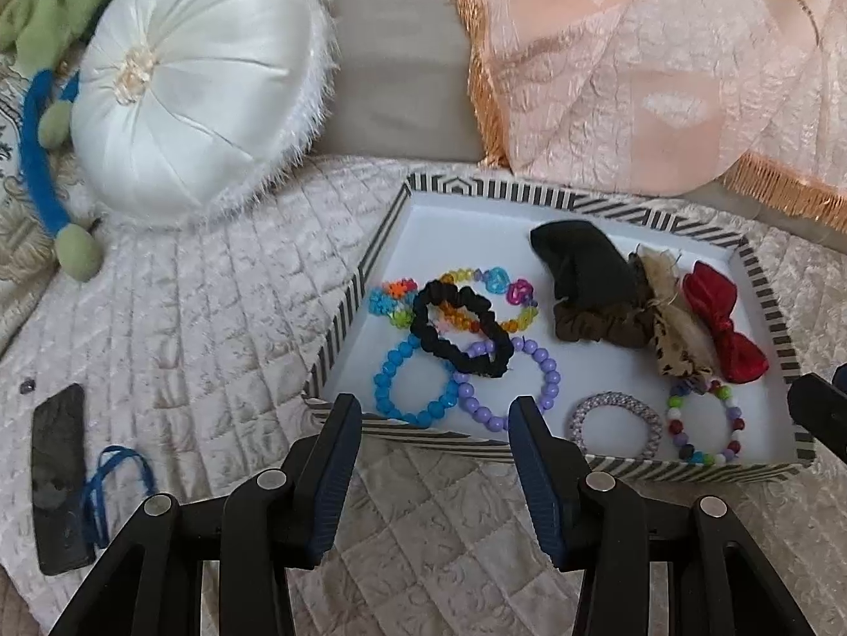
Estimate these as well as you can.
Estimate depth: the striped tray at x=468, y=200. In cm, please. Approximately 35.0 centimetres.
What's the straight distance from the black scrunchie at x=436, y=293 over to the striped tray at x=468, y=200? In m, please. 0.127 metres or so.
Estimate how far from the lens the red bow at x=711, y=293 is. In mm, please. The camera is 261 millimetres from the red bow at x=711, y=293.
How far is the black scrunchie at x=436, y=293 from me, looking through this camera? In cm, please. About 26.5 centimetres.
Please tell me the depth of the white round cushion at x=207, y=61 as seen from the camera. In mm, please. Roughly 280 millimetres.
